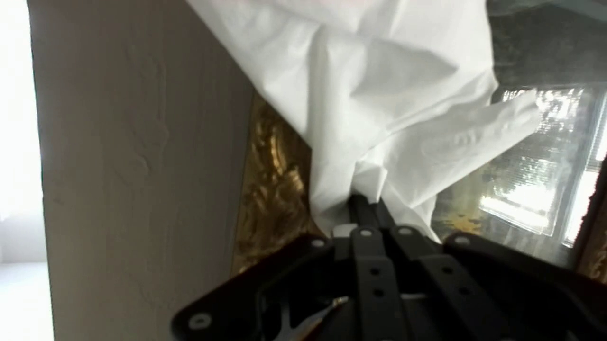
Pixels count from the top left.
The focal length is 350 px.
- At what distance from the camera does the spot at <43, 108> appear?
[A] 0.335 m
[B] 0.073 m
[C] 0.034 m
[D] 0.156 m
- D
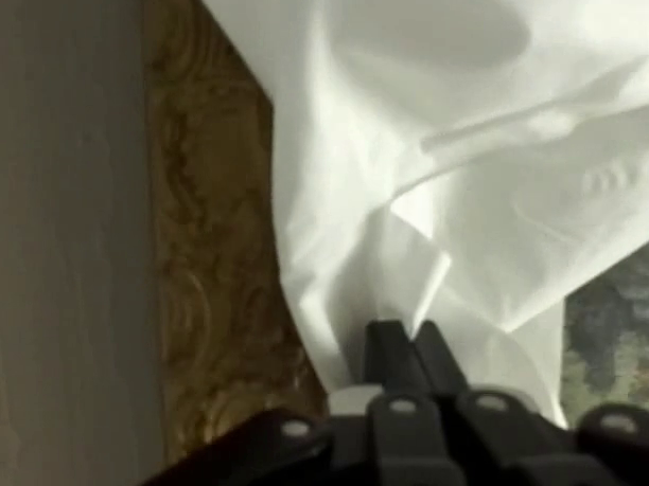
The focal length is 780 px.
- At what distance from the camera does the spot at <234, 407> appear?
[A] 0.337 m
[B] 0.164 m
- B
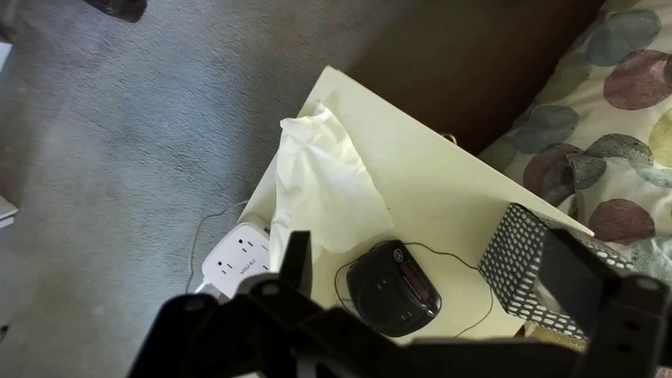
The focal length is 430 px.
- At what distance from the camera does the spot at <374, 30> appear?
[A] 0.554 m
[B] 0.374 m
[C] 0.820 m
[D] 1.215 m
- D
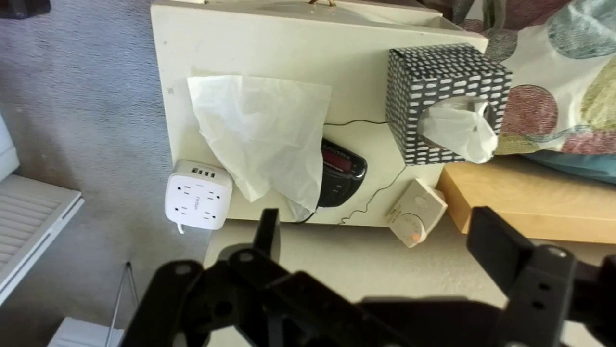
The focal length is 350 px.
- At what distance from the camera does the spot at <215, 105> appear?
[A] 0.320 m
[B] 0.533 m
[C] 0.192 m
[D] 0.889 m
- B
